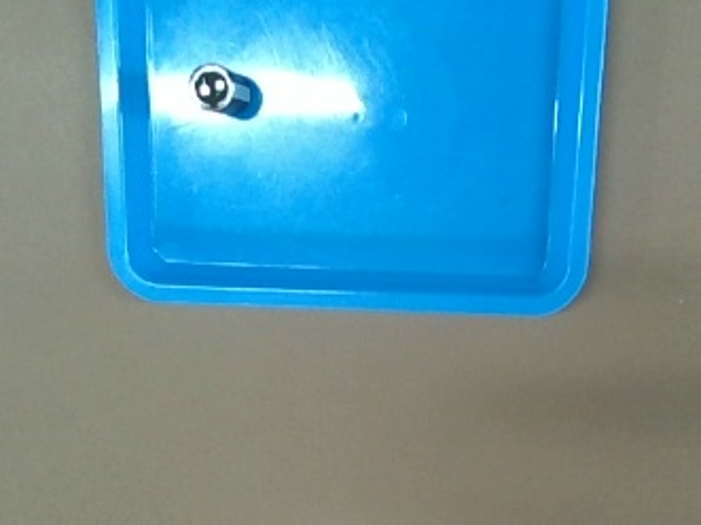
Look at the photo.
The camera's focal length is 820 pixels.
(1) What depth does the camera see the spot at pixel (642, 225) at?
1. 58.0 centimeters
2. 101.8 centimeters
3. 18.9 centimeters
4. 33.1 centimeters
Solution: 1
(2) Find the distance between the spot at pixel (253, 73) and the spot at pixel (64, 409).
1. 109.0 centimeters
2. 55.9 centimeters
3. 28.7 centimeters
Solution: 3
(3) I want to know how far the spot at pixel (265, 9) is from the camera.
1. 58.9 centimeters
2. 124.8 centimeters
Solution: 1
